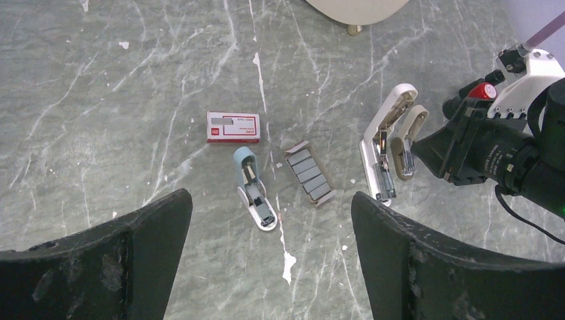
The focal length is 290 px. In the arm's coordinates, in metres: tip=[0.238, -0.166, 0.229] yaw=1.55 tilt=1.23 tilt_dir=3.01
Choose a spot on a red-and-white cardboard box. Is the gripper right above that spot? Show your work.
Red-and-white cardboard box: at (234, 128)
Going straight down, the gripper lands at: (221, 231)
Gap right in the picture ≈ 0.003 m
Gap up in the picture ≈ 0.129 m
Picture right, in the arm's axes = (cos(yaw), sin(yaw)) = (cos(1.55), sin(1.55)) = (0.021, 1.000)
Picture up, in the arm's axes = (-sin(yaw), cos(yaw)) = (-1.000, 0.021)
Move = gap right × picture right + gap up × picture up = 0.003 × (0.021, 1.000) + 0.129 × (-1.000, 0.021) = (-0.129, 0.006) m
Goal = tip + move = (0.238, -0.166) + (-0.129, 0.006) = (0.109, -0.160) m
Length of the move = √((-0.129)² + 0.006²) = 0.129 m
Lined up (within 0.02 m)? 0.129 ≥ 0.02, so no
